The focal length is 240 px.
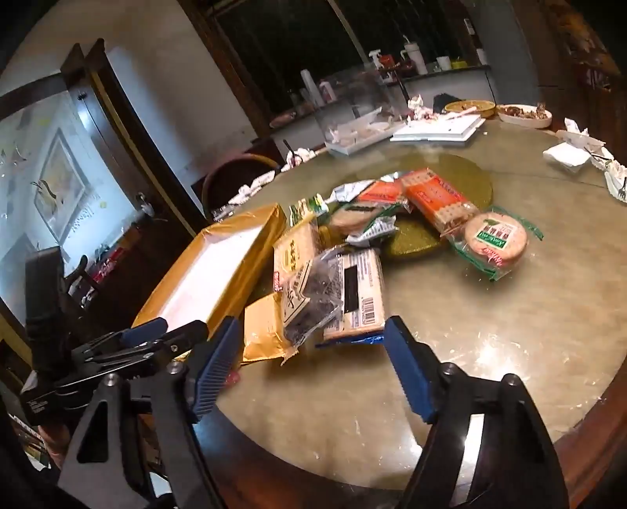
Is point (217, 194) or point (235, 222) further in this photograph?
point (217, 194)

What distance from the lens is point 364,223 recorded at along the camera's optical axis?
0.298 m

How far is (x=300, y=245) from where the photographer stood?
0.305m

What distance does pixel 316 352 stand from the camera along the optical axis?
0.255 metres

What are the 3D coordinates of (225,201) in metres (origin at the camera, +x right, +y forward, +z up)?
(-0.681, 1.795, 0.462)

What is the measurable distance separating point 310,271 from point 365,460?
186 mm

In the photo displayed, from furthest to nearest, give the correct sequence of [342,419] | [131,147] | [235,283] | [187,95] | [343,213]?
[187,95], [131,147], [343,213], [235,283], [342,419]

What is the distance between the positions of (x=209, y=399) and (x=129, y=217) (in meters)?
1.627

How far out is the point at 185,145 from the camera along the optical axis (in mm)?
1532

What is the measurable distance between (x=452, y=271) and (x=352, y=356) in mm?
150

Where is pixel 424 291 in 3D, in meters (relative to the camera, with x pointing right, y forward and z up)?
(0.128, 0.249, -0.036)

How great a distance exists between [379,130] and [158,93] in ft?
5.693

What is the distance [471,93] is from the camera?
3.709 ft

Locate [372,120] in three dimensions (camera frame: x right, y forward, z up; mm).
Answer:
(179, 603, 404)

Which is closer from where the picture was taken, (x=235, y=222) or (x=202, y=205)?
(x=235, y=222)

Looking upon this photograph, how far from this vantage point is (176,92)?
125.7cm

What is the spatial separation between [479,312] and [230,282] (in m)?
0.292

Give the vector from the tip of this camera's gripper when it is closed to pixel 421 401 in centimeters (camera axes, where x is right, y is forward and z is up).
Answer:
(3.7, -6.2, -1.3)

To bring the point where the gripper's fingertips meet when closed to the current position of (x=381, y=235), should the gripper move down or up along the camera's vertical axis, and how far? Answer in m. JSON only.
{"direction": "up", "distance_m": 0.063}

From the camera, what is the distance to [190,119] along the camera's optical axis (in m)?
1.406

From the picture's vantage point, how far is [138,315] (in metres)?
0.352

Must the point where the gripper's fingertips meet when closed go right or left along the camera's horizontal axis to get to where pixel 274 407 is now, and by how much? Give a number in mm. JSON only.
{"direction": "left", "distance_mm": 40}

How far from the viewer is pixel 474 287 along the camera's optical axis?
0.218 m

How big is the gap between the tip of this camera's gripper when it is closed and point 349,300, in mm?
98

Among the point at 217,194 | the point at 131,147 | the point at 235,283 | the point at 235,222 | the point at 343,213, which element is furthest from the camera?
the point at 217,194

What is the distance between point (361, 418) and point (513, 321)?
173mm
